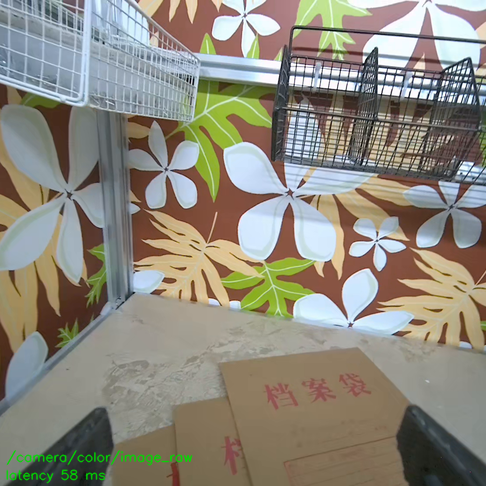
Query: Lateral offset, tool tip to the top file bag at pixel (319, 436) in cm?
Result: right 7 cm
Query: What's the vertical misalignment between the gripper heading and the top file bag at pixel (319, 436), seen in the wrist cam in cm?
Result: down 23 cm
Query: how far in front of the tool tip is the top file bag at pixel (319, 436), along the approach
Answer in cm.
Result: roughly 15 cm
